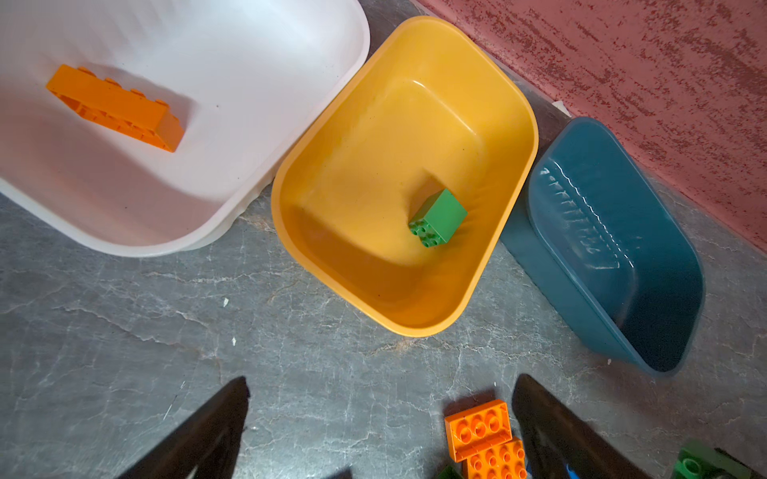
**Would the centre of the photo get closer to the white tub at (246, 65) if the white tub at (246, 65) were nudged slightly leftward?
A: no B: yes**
A

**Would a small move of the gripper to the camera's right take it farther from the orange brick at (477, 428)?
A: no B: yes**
A

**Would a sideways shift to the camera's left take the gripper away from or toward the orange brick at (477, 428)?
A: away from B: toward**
A

